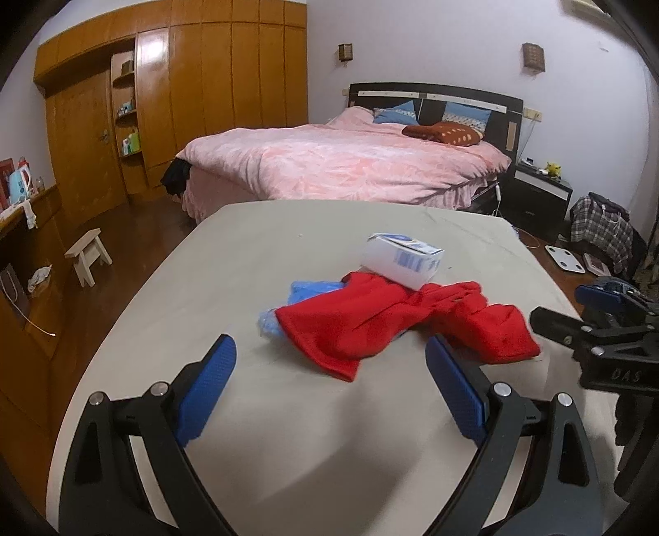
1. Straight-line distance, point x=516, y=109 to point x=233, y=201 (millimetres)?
About 2214 mm.
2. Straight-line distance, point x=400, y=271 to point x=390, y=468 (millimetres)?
About 145 mm.
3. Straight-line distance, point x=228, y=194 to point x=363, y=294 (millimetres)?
About 842 mm.
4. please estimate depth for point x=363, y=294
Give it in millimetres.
About 181 mm.
